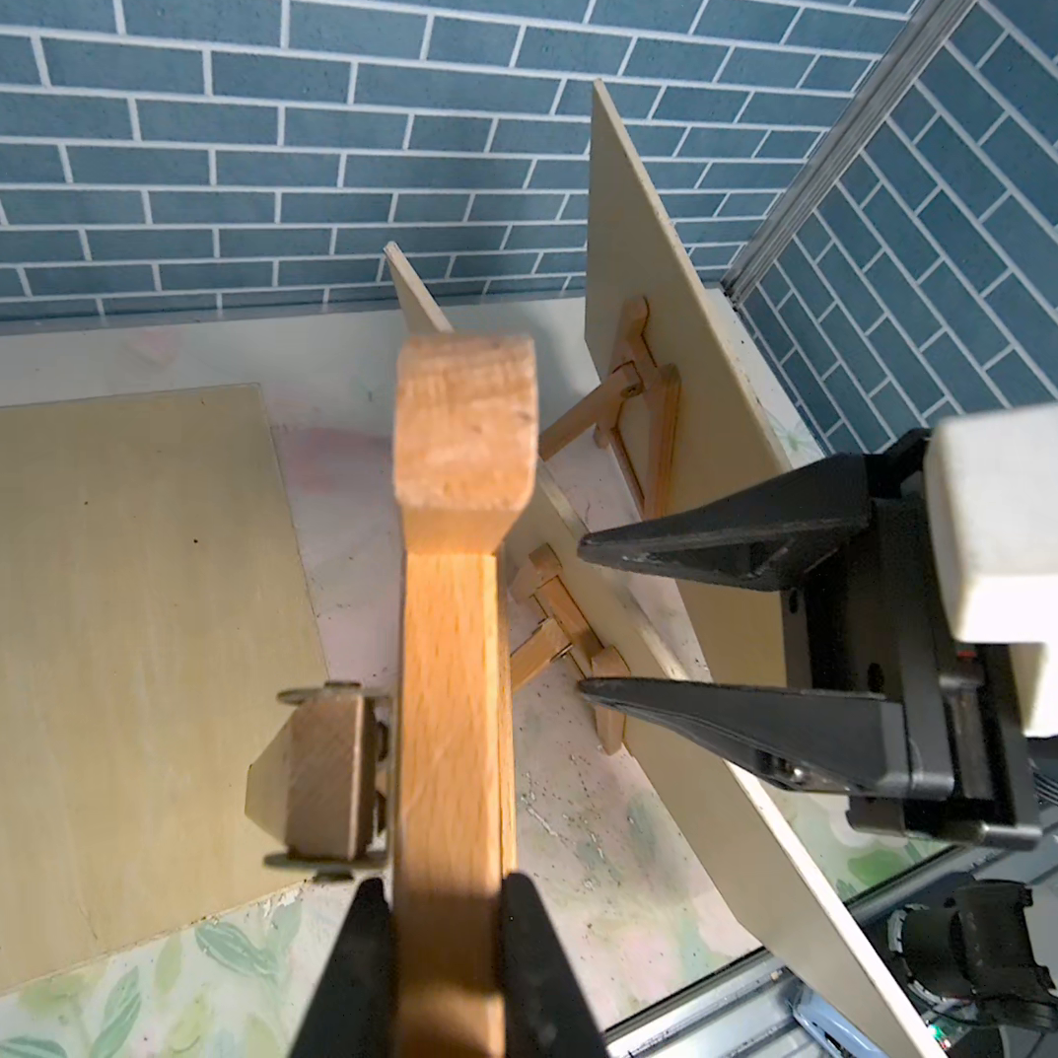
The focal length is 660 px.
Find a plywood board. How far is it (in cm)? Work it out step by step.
Location: (120, 636)
Edge pixels: (120, 948), (122, 397)
Size in the image = sqrt((122 - 120)^2 + (948 - 397)^2) = 551 px
Real size: about 44.2 cm
Depth = focal length * real size / size in the image = 660 * 44.2 / 551 = 52.9 cm
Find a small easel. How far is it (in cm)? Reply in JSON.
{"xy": [646, 382], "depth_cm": 54.6}
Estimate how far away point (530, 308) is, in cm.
86.9
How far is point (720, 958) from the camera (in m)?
0.56
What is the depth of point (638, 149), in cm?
78.0
